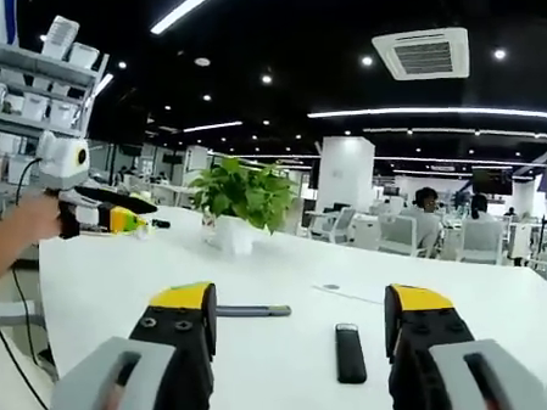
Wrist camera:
What's your best estimate of how long the plant is? Tell me briefly.
Answer:
36.9 centimeters end to end.
Nearer to camera: the laser pointer, or the remote? Tell me briefly.
Answer:
Going with the remote.
Depth estimate for the plant, please. Tell me briefly.
Answer:
81.0 centimeters or so.
In three-dimensional space, how far apart are the laser pointer at column 251, row 310 and the remote at column 350, row 353? Tell me briefly.
Answer:
Around 19.2 centimeters.
